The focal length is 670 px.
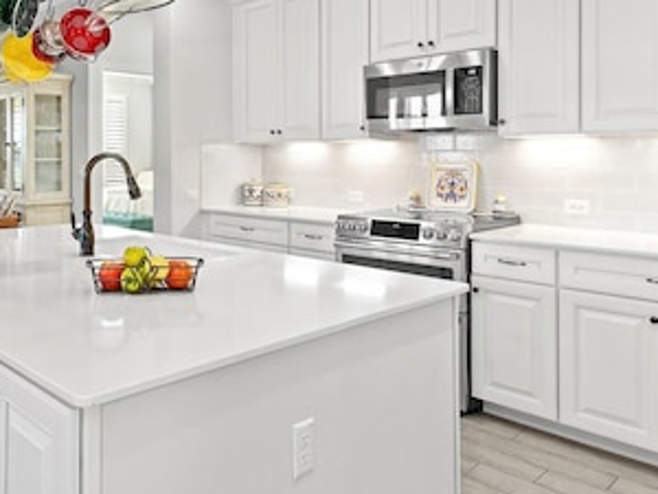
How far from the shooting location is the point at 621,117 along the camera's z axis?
3.37 m

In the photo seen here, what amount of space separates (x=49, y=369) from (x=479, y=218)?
2.89 meters

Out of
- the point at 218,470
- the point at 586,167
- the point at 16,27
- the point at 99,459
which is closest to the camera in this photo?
the point at 99,459

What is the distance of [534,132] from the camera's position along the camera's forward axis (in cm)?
366

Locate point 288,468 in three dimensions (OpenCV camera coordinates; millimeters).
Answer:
(-102, 491, 1564)

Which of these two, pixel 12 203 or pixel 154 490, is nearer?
pixel 154 490

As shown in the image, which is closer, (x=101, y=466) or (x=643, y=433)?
(x=101, y=466)

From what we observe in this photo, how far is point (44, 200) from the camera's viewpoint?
250 inches

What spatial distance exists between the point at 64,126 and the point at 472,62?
4354 mm

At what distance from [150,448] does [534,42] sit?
3.04 meters

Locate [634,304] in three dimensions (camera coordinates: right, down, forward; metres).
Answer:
(1.23, 0.22, 3.13)

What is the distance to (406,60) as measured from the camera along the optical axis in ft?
13.1

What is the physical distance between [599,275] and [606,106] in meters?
0.81

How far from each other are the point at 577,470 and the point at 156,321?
224cm

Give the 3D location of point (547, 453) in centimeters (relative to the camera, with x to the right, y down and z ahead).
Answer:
(92, 90, 332)

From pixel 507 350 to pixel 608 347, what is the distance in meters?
0.45

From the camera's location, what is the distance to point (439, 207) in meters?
4.24

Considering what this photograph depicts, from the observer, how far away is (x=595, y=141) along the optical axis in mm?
3789

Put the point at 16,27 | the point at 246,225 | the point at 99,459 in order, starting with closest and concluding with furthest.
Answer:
1. the point at 99,459
2. the point at 16,27
3. the point at 246,225

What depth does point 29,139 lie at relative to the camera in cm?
616

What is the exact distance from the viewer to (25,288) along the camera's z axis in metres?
1.92

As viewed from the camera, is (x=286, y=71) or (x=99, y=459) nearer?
(x=99, y=459)

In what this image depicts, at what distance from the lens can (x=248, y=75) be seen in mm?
4869
